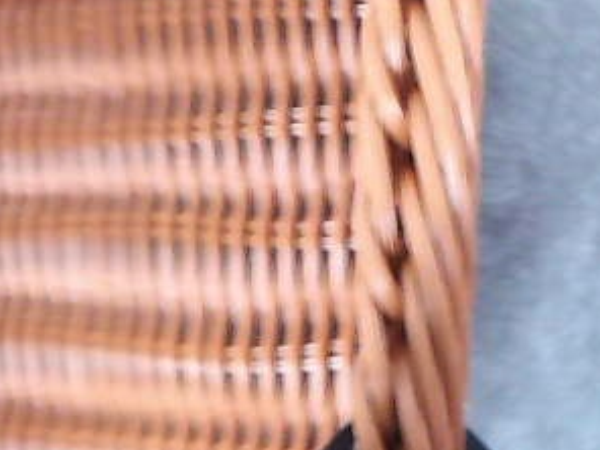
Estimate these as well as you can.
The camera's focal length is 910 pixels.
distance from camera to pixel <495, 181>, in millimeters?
approx. 179 millimeters
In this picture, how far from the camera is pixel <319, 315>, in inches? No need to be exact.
approx. 7 inches
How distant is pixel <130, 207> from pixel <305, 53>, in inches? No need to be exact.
approx. 2 inches
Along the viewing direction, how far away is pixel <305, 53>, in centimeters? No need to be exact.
approx. 18 centimeters
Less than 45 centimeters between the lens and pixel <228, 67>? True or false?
true
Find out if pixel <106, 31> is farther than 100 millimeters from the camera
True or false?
true
